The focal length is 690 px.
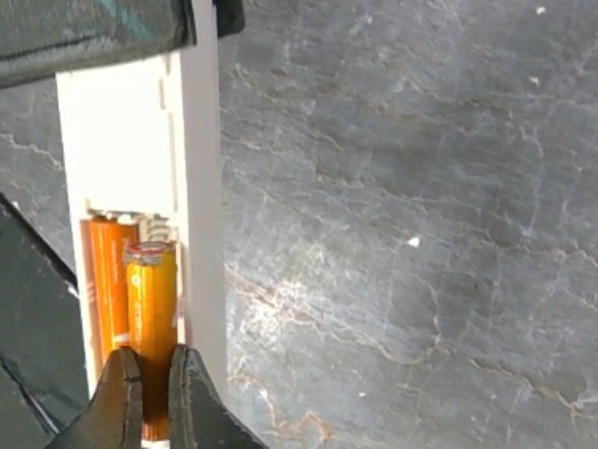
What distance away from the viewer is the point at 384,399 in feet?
0.951

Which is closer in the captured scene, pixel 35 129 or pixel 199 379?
pixel 199 379

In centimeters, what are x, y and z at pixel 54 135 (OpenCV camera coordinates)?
(-13.1, -4.8, 35.6)

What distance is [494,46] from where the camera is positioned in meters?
0.289

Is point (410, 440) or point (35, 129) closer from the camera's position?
point (410, 440)

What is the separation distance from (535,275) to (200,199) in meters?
0.174

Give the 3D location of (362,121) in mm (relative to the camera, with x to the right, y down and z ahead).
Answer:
(25, -43, 303)

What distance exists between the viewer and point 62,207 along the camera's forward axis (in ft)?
1.153

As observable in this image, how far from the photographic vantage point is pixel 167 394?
0.109 metres

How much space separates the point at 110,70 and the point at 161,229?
33 millimetres

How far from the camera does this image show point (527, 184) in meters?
0.280

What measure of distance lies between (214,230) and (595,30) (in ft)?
0.633

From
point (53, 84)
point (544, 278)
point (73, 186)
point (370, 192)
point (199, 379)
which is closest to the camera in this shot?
point (199, 379)

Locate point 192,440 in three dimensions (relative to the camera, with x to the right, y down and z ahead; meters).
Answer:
(-0.014, 0.029, 0.089)

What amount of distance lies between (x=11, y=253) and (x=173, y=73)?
26.8 centimetres

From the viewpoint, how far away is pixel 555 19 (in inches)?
11.13

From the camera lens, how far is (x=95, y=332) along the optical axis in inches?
5.99

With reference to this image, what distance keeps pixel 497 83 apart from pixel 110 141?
19.1cm

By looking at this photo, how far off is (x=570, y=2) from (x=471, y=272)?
105mm

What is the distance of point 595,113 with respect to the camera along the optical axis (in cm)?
27.5

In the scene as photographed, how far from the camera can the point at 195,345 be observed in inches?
5.74

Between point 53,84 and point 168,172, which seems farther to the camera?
point 53,84

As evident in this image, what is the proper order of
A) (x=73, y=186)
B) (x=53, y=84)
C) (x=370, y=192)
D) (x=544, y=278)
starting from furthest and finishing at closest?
(x=53, y=84) → (x=370, y=192) → (x=544, y=278) → (x=73, y=186)
